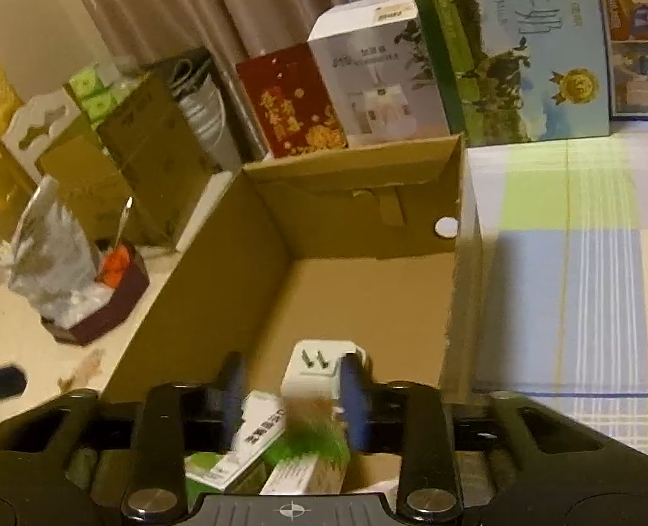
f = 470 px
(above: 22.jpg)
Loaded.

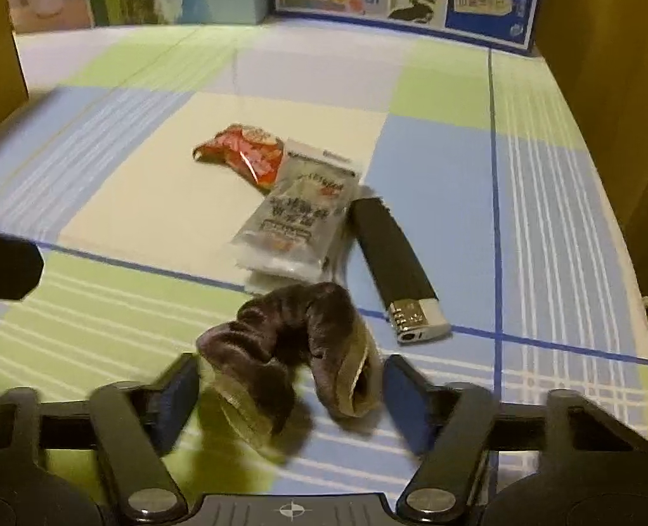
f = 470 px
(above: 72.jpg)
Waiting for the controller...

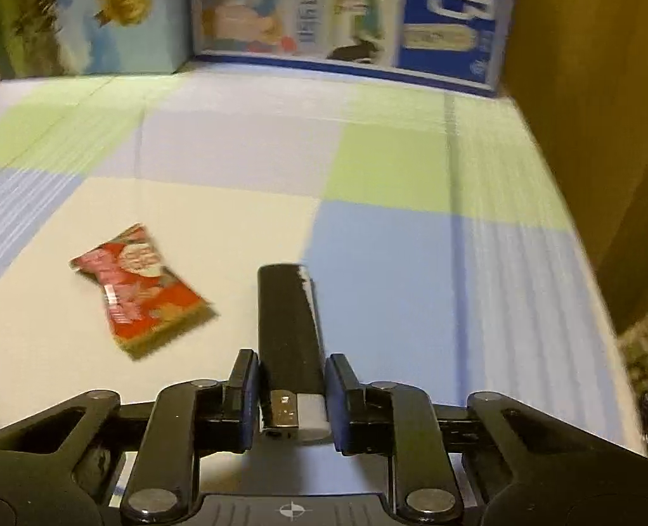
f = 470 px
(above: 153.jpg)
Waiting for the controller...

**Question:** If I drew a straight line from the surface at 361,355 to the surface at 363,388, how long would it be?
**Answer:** 82 mm.

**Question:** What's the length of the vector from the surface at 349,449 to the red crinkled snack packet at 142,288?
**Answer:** 125 mm.

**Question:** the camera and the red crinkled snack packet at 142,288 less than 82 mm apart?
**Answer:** No.

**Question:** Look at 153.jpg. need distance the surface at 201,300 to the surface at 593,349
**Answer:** 178 mm.

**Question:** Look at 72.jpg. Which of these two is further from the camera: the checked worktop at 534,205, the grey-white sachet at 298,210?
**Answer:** The checked worktop.

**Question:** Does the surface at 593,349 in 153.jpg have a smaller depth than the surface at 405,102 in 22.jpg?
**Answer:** Yes.

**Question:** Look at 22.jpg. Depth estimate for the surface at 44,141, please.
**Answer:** 1254 mm.

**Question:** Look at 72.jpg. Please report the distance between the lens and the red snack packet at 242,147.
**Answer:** 256 mm.

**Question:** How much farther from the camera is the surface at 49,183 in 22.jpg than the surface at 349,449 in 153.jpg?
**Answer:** 895 mm.

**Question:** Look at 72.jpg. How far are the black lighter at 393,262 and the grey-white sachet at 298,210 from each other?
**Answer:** 48 mm.

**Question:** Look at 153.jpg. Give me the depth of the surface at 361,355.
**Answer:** 187 mm.

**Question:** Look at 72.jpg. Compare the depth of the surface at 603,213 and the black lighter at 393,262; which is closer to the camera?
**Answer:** The black lighter at 393,262.

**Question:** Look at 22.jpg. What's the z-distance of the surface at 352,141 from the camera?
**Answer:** 602 mm.

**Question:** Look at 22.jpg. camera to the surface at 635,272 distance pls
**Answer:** 356 mm.

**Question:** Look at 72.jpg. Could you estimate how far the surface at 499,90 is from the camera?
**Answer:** 359 mm.

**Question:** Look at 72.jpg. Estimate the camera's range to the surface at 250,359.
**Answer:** 137 mm.

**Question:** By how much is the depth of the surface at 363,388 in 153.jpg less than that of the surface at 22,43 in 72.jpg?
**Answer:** 346 mm.

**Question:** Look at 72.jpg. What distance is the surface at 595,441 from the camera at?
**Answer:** 74 mm.

